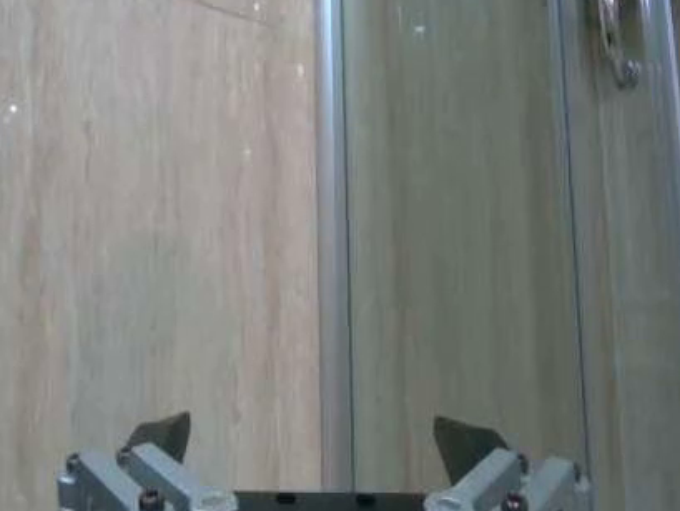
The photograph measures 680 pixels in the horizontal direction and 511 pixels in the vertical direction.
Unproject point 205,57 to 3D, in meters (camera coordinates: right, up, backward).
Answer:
(-0.198, 0.217, -0.781)

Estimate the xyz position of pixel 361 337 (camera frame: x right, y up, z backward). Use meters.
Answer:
(0.030, -0.092, -0.834)

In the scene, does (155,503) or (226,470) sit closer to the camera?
(155,503)

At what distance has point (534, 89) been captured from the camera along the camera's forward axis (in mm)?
621

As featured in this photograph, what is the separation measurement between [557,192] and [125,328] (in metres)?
0.524

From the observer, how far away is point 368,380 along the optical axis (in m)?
0.816

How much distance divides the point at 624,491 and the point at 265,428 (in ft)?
1.486

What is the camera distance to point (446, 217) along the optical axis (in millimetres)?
717

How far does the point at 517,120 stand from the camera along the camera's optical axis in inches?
25.12

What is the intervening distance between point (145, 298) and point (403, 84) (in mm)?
425

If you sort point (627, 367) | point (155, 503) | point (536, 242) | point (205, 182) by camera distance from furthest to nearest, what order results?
point (205, 182) → point (536, 242) → point (627, 367) → point (155, 503)

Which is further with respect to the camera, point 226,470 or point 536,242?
point 226,470

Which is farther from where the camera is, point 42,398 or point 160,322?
point 160,322

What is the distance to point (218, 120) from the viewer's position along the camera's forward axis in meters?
0.785

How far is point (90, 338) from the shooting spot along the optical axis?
2.151 feet

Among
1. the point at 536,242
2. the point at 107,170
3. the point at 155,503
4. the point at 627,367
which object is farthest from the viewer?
the point at 107,170

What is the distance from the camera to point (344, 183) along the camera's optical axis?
0.869m

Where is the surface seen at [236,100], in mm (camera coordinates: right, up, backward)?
(-156, 174, -806)

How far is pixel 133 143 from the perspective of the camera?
0.707 meters

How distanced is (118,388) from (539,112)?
55.6 cm

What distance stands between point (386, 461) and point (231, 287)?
0.938 feet

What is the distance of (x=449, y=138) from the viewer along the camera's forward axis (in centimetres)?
71.8

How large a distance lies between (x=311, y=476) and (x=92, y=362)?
0.353 meters
